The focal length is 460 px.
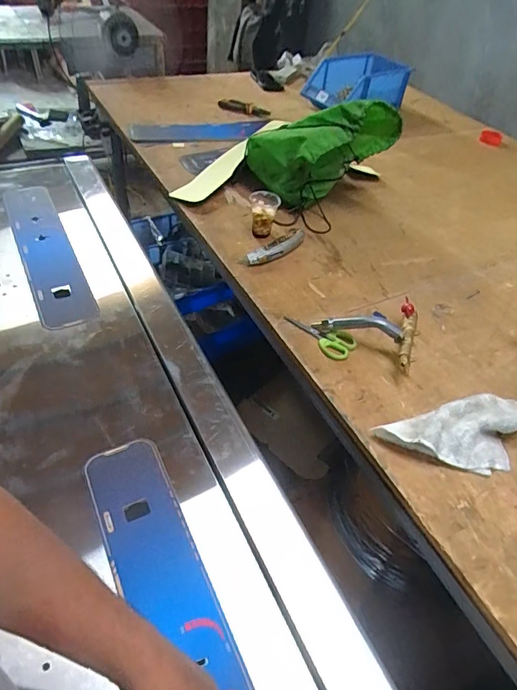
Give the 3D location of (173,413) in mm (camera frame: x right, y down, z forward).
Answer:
(-128, 103, 697)

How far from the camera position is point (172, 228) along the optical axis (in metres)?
1.80

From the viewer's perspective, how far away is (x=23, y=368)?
73.2cm

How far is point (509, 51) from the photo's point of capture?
58.48 inches

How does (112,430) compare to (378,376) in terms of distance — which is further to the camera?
(378,376)

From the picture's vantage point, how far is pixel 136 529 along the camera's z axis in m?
0.58

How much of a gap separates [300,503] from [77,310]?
752mm

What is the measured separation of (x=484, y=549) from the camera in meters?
0.56

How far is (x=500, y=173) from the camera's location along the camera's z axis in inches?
51.60

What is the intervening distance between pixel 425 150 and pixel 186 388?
1136 mm

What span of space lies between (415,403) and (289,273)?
0.34 metres

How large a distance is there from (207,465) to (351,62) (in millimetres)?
1513

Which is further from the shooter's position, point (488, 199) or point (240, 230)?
point (488, 199)

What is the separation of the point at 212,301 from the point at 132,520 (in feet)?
3.40

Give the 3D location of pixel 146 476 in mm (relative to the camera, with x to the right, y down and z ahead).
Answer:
(-150, 176, 622)

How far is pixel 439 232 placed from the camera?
1073 millimetres

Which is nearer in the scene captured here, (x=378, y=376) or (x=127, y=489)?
(x=127, y=489)

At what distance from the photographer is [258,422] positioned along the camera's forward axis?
1296 millimetres

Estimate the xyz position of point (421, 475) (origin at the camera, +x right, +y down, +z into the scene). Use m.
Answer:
(0.218, 0.174, 0.619)

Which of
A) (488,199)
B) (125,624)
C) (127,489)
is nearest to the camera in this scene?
(125,624)

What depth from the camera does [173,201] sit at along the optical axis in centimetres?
105.9

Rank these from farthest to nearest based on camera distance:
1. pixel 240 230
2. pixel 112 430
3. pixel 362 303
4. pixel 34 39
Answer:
pixel 34 39 → pixel 240 230 → pixel 362 303 → pixel 112 430

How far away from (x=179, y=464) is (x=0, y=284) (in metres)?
0.50
